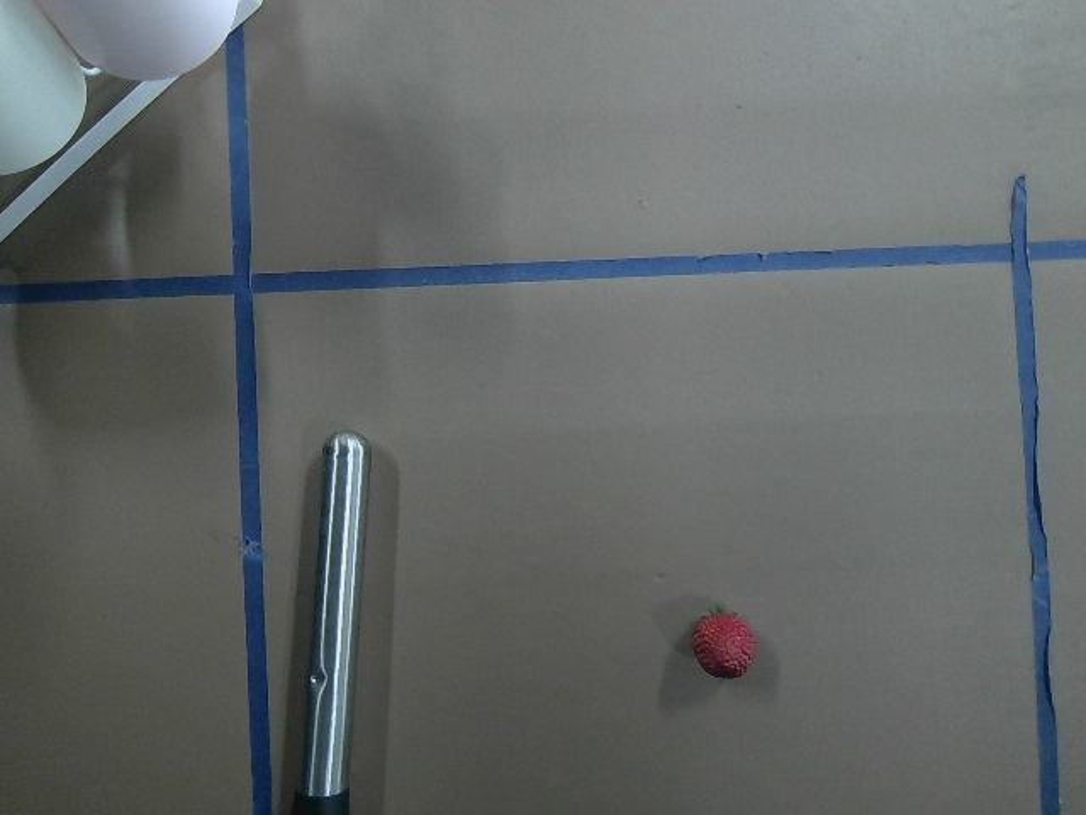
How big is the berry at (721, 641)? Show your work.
Actual size ≈ 3.1 cm
Edges: (699, 619), (748, 668)
Size in the image = √((748 − 699)² + (668 − 619)²) = 69 px
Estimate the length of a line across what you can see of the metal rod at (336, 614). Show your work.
Actual size ≈ 2.1 cm
Edges: (314, 613), (358, 616)
Size in the image = √((358 − 314)² + (616 − 613)²) = 44 px
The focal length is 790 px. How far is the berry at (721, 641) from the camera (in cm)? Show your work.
Depth = focal length × actual size ÷ size in the image = 790 × 3.1 ÷ 69 = 35.5 cm
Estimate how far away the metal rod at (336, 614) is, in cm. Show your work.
Depth = focal length × actual size ÷ size in the image = 790 × 2.1 ÷ 44 = 37.7 cm
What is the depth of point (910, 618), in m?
0.399
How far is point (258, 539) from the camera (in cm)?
39.8
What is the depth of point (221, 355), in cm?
40.0
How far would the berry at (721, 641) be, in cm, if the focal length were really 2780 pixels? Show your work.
Depth = focal length × actual size ÷ size in the image = 2780 × 3.1 ÷ 69 = 124.9 cm
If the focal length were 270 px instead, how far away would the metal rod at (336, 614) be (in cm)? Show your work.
Depth = focal length × actual size ÷ size in the image = 270 × 2.1 ÷ 44 = 12.9 cm
